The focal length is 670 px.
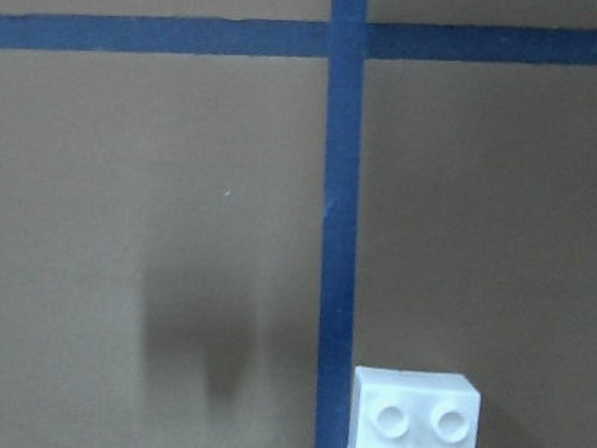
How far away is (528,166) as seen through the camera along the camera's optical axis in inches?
7.57

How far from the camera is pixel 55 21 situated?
0.194 meters

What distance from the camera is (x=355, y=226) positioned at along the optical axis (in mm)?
194

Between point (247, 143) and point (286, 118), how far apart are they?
0.044ft

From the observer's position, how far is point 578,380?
19.5 centimetres

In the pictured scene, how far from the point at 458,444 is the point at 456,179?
73mm

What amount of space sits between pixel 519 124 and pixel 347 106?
0.161 ft

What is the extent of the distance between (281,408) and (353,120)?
0.087 meters

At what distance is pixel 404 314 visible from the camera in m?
0.196

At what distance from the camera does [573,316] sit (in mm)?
194

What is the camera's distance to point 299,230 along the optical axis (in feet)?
0.640

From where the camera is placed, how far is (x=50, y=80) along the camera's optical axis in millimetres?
195

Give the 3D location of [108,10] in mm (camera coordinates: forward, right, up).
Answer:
(193, -54, 60)

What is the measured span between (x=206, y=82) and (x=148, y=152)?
0.085 ft

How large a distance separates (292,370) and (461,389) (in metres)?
0.049

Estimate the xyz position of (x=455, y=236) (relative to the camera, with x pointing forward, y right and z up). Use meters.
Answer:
(0.194, 0.045, -0.004)

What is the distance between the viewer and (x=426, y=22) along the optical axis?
191mm

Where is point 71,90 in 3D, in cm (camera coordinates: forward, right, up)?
(19.5, -6.5, 3.8)
